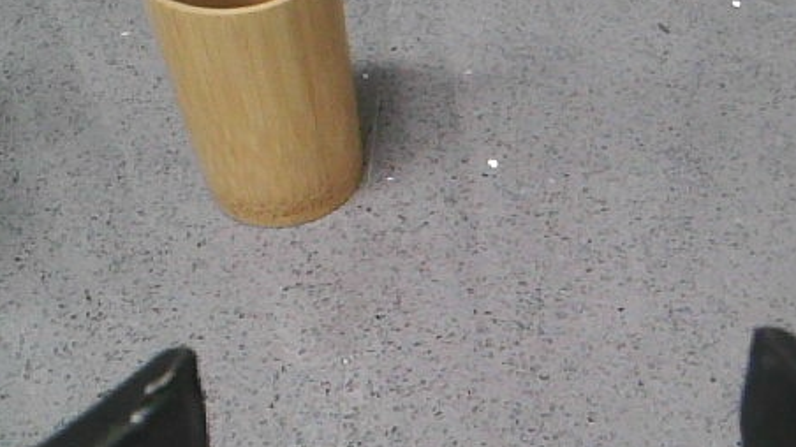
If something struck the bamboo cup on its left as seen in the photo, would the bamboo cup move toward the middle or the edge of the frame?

The middle.

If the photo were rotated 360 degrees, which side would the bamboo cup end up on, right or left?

Left.

